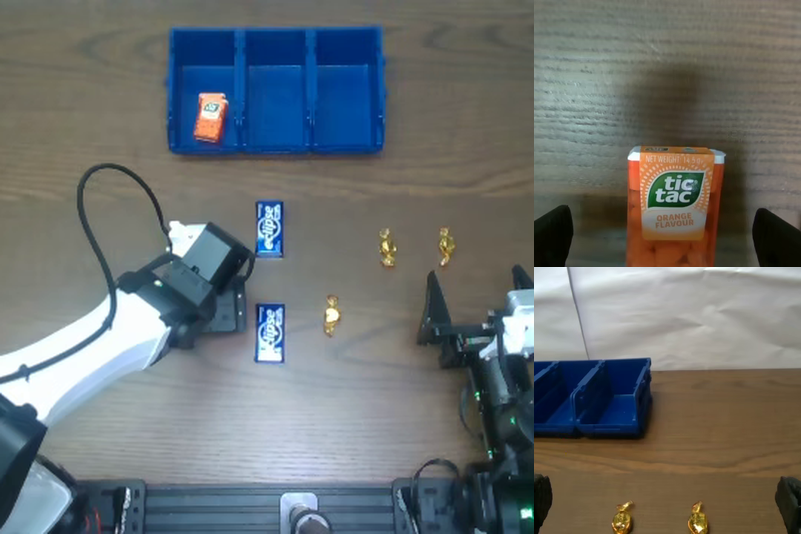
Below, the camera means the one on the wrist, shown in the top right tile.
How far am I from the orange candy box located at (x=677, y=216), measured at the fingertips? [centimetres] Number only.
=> 1.4
